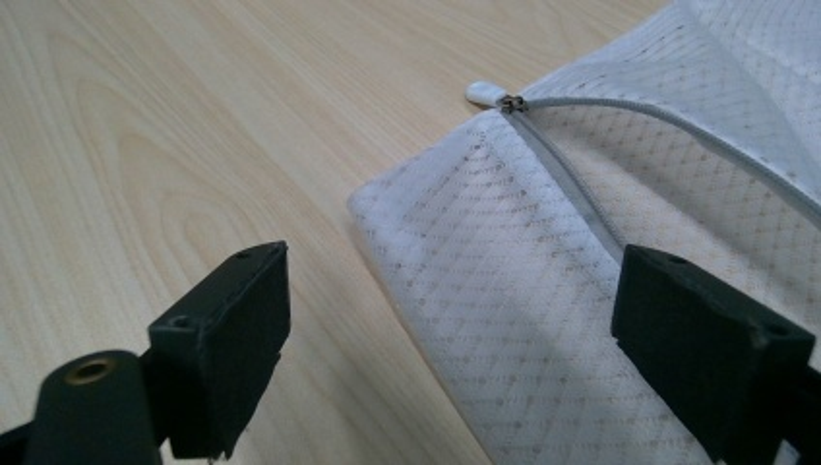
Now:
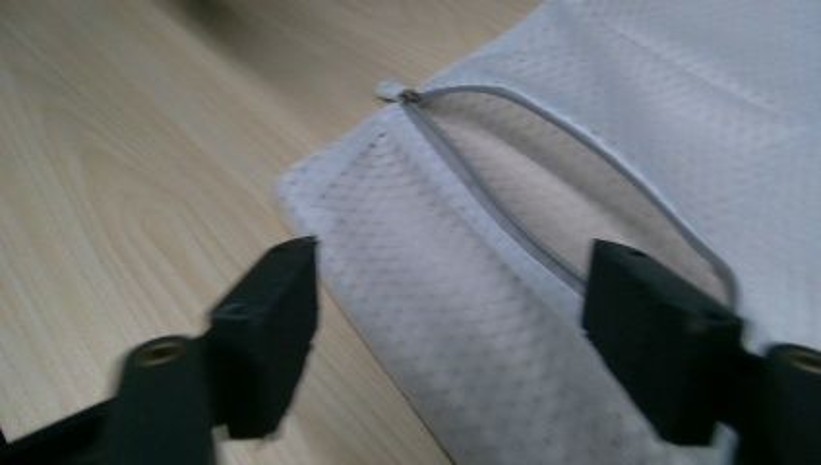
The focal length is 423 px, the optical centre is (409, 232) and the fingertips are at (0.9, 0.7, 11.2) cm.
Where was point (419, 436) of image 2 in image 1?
out of view
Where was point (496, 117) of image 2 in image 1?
[611, 137]
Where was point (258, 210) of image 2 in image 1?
[325, 225]
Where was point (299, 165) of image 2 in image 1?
[379, 177]
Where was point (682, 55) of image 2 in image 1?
out of view
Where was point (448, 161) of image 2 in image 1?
[563, 187]
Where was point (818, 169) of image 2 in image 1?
out of view
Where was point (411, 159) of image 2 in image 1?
[516, 181]
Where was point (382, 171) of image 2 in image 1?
[478, 192]
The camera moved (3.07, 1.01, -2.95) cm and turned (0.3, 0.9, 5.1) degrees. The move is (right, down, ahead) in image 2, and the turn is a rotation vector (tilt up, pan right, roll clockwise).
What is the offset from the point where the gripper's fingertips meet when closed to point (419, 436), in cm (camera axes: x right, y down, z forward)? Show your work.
Same point in image 1: out of view, so can't triangulate
Depth by eye ≈ 12.4 cm
Right of the camera = (x - centre x) · depth / focal length = (419 - 409) · 12.4 / 423 = 0.3 cm
Down from the camera = (y - centre y) · depth / focal length = (436 - 232) · 12.4 / 423 = 6.0 cm
Offset = (right, down, depth) - fingertips = (0.3, 6.0, 12.4) - (0.9, 0.7, 11.2) = (-0.6, 5.3, 1.2) cm
Would the fingertips close on that exact spot? no
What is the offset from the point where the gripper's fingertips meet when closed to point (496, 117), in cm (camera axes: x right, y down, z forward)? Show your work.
Same point in image 1: (611, 137)
Lens distortion: small
Corrected for the turn = (611, 137) rotated by (-0.3, -0.9, -5.1) degrees = (594, 123)
Shift in x = 594 - 496 = 98 px
Pixels from centre = 594 - 409 = 185 px
Depth = (focal length · move right - pixels from centre · move ahead) / shift = (423 · 3.07 - 185 · (-2.95)) / 98 = (1298.61 - (-545.75)) / 98 = 1844.36 / 98 = 18.8 cm
Right of the camera = (x - centre x) · depth / focal length = (496 - 409) · 18.8 / 423 = 3.9 cm
Down from the camera = (y - centre y) · depth / focal length = (117 - 232) · 18.8 / 423 = -5.1 cm
Offset = (right, down, depth) - fingertips = (3.9, -5.1, 18.8) - (0.9, 0.7, 11.2) = (3.0, -5.8, 7.6) cm
Would the fingertips close on that exact spot? no
